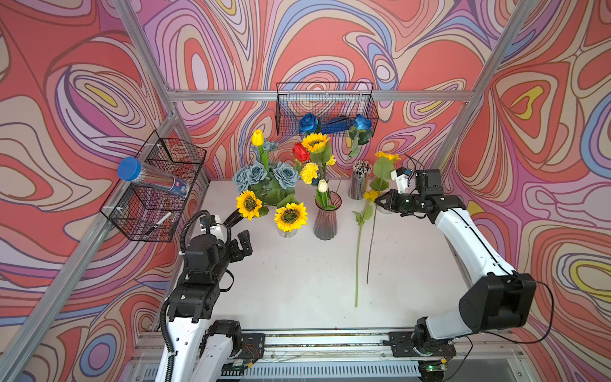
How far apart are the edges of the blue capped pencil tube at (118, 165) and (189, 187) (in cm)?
19.9
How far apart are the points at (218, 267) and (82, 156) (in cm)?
43.6
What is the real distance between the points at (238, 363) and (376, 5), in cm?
119.3
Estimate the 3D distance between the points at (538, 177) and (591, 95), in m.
0.217
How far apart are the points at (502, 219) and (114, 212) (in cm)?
119.8
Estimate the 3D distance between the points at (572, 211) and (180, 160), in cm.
130.6
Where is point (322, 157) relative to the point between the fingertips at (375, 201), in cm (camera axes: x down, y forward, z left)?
-14.2, -6.1, 19.2
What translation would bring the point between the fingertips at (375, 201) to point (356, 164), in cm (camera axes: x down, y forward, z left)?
-16.0, 19.8, 2.5
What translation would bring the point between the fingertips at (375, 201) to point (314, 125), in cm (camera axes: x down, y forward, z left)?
-24.4, -6.8, 21.8
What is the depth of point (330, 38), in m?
0.791
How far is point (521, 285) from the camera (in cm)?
43.7
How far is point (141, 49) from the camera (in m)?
0.763
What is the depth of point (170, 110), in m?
0.935
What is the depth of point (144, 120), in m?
0.806
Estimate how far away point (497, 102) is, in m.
0.824
